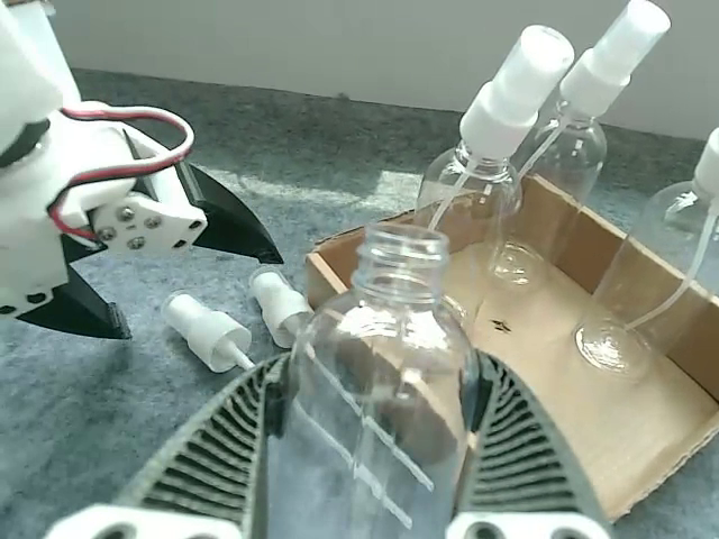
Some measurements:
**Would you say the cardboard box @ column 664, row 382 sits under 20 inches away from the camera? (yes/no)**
Yes.

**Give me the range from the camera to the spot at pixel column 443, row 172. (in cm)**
Around 20.0 centimeters.

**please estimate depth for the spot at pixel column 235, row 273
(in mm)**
Around 273 millimeters.

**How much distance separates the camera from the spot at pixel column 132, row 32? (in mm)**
Around 403 millimeters.

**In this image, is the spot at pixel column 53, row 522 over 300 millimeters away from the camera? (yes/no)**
No.

